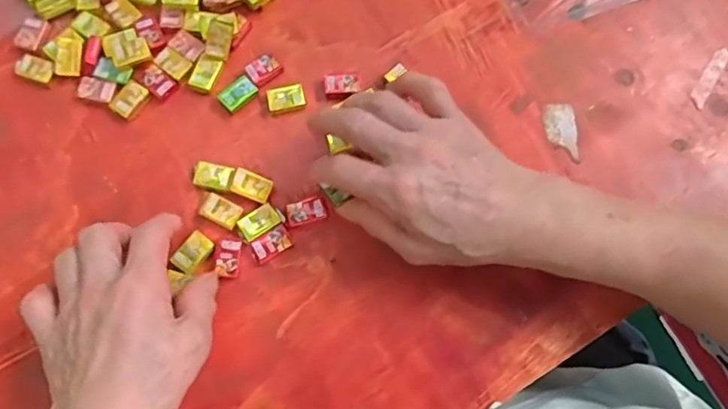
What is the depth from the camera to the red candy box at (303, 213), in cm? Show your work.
Opposite edges: (286, 218), (325, 206)
Real span across the line of sight: about 2.7 cm
Apparent span = sqrt((325 - 286)^2 + (218 - 206)^2) = 41 px
Focal length: about 540 px
Distance from the camera = focal length * real span / apparent span = 540 * 2.7 / 41 = 35.6 cm
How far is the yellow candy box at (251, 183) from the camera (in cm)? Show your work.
Opposite edges: (232, 178), (270, 194)
Real span across the line of sight: about 2.8 cm
Apparent span = sqrt((270 - 232)^2 + (194 - 178)^2) = 41 px
Distance from the camera = focal length * real span / apparent span = 540 * 2.8 / 41 = 36.9 cm
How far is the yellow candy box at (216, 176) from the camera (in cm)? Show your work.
Opposite edges: (193, 172), (231, 180)
Real span across the line of sight: about 2.6 cm
Apparent span = sqrt((231 - 193)^2 + (180 - 172)^2) = 39 px
Distance from the camera = focal length * real span / apparent span = 540 * 2.6 / 39 = 36.0 cm
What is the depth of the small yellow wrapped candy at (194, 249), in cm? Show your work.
Opposite edges: (206, 236), (178, 269)
Real span across the line of sight: about 2.8 cm
Apparent span = sqrt((206 - 178)^2 + (269 - 236)^2) = 43 px
Distance from the camera = focal length * real span / apparent span = 540 * 2.8 / 43 = 35.2 cm
